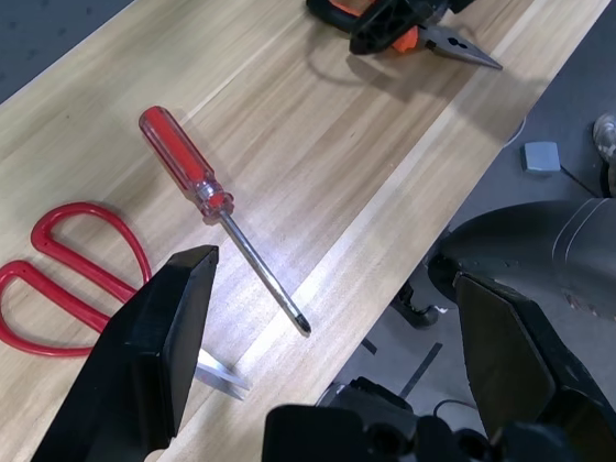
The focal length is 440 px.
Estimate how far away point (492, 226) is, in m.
0.512
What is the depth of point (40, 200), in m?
0.290
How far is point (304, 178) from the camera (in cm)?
29.9
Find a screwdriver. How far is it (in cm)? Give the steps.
Location: (194, 174)
Opposite edges: (146, 111), (309, 332)
Size in the image = √((309 - 146)² + (332 - 111)²) = 275 px
Physical size ≈ 17.7 cm
Distance = focal length × physical size / size in the image = 440 × 17.7 / 275 = 28.3 cm
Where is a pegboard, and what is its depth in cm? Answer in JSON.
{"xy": [18, 28], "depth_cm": 26.3}
